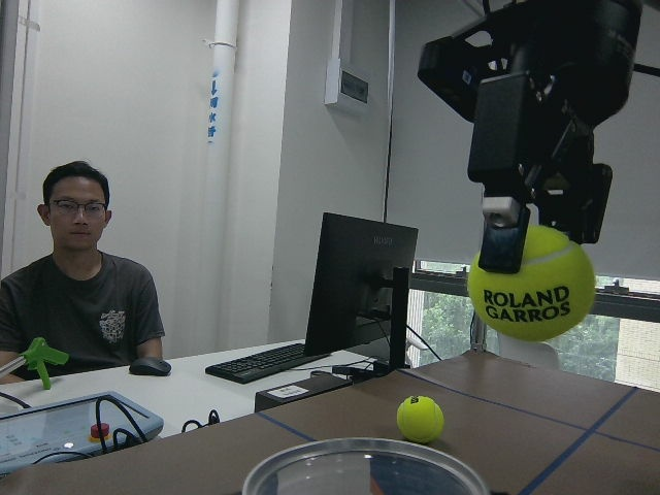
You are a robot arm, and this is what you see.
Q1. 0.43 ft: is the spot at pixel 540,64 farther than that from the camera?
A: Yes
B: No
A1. A

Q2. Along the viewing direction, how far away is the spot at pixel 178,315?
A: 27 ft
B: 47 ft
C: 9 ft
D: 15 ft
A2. C

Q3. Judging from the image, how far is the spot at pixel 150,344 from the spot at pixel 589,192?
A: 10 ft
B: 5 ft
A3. B

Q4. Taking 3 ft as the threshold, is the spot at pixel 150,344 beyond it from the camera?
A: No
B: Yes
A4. B

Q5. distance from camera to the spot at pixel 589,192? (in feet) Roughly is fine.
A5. 1 ft

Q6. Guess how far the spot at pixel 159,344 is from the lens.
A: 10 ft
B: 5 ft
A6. B

